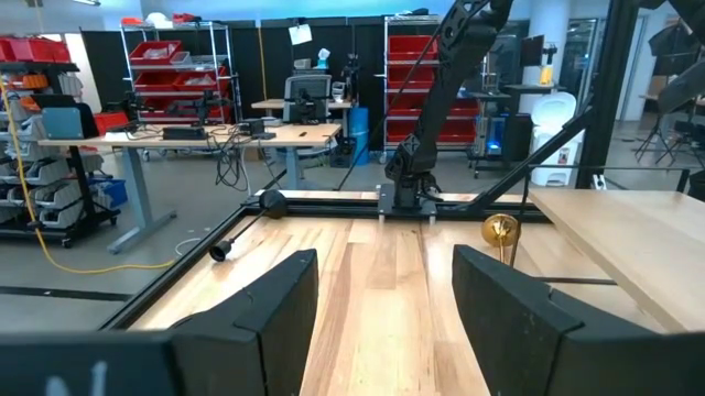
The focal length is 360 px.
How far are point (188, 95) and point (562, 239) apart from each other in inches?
201.29

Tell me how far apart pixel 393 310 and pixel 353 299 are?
0.061 metres

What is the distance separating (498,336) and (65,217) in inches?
131.97

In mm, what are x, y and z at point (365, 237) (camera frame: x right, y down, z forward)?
(19, 71, 703)

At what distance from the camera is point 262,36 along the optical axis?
4.526m

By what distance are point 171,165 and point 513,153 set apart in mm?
4313

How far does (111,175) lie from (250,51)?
92.65 inches

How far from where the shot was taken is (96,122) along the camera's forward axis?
7.853 feet

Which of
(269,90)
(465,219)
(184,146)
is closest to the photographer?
(465,219)

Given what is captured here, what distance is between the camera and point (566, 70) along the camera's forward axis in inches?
153.07

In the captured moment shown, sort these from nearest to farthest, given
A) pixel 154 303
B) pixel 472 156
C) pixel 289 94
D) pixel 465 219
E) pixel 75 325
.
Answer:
1. pixel 154 303
2. pixel 465 219
3. pixel 75 325
4. pixel 289 94
5. pixel 472 156

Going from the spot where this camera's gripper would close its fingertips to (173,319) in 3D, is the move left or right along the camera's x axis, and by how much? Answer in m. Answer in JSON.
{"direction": "left", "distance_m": 0.251}

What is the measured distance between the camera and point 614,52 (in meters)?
0.615

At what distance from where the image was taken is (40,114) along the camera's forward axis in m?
2.330

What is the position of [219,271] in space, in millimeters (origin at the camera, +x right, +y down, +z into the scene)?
(-224, 116, 587)

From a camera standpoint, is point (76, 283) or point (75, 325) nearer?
point (75, 325)

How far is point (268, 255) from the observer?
63.5cm

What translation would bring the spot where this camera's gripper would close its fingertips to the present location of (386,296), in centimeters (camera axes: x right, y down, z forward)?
(3.4, 11.8, 40.5)

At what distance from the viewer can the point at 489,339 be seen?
3.27 inches

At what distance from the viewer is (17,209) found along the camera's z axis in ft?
8.729

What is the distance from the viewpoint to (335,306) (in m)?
0.493

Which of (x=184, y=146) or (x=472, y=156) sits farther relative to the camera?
(x=472, y=156)

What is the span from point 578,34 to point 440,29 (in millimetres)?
4196

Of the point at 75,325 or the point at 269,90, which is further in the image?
the point at 269,90

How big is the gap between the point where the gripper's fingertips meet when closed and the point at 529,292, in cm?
4.4

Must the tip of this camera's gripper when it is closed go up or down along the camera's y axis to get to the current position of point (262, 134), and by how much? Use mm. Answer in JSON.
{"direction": "up", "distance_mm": 444}

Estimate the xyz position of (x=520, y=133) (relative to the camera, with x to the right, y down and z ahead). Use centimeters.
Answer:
(173.8, -71.3, 374.0)
